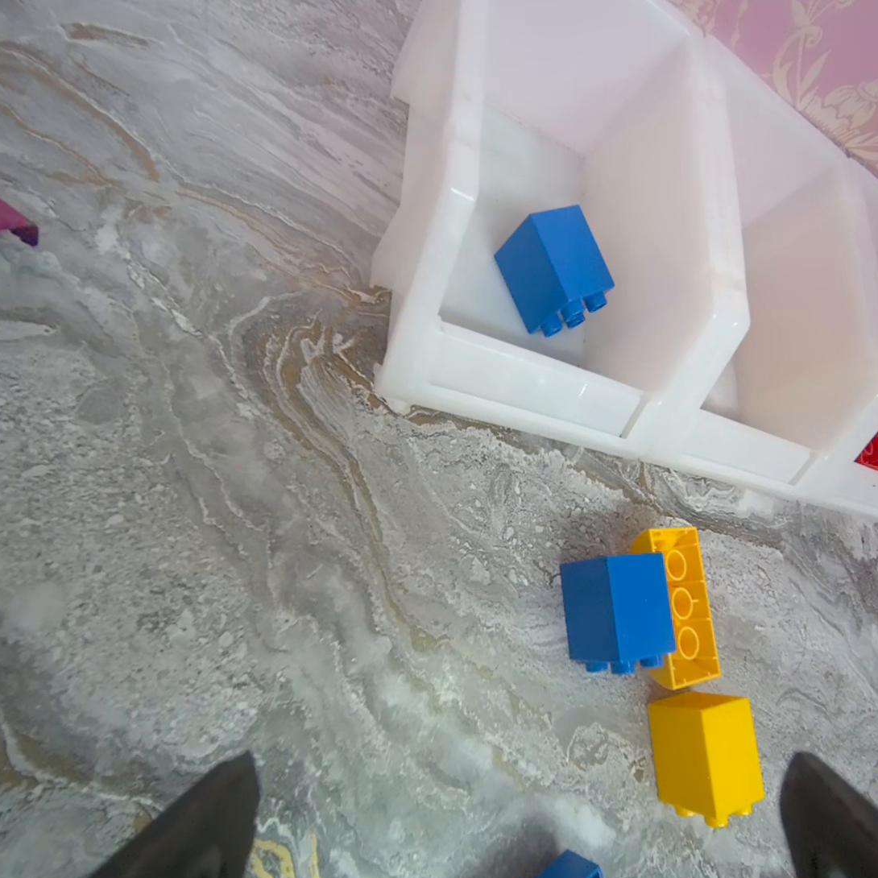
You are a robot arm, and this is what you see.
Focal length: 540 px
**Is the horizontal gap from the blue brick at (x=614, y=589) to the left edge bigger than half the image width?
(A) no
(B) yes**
(B) yes

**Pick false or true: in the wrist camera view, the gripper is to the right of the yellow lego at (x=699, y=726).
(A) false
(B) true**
(A) false

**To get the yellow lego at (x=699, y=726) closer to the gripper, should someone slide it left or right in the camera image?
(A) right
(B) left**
(B) left

